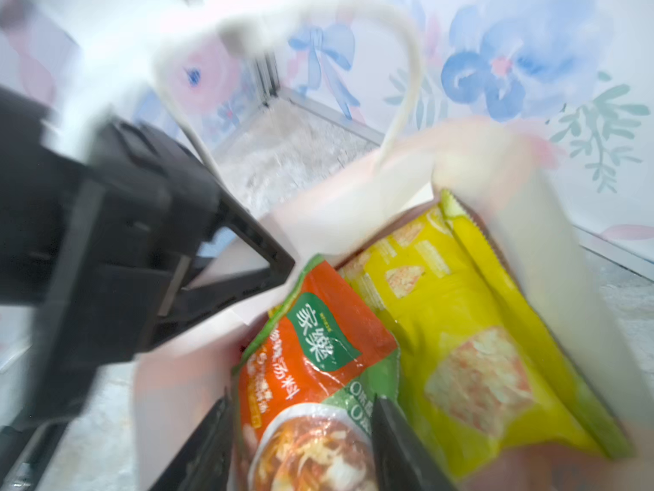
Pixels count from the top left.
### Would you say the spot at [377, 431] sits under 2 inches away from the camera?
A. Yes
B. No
B

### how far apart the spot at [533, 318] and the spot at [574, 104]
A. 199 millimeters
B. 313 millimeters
B

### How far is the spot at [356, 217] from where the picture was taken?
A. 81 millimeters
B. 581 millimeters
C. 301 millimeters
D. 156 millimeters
D

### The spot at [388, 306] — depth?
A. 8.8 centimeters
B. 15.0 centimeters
B

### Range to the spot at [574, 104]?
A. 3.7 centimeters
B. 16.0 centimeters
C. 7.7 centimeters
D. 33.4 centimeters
D

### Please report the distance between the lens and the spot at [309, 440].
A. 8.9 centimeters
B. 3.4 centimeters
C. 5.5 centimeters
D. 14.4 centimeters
D

